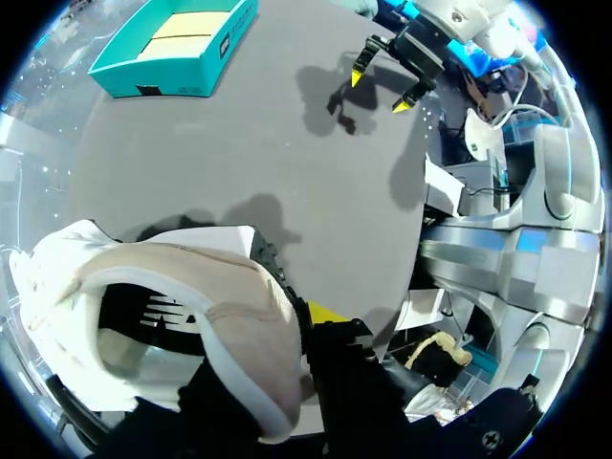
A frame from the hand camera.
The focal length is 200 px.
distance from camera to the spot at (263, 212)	39.6 cm
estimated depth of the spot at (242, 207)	38.4 cm
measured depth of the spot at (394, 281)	49.9 cm
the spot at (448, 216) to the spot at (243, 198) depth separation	48.8 cm
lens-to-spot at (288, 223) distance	41.1 cm
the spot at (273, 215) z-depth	40.1 cm
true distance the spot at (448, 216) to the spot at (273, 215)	97.7 cm
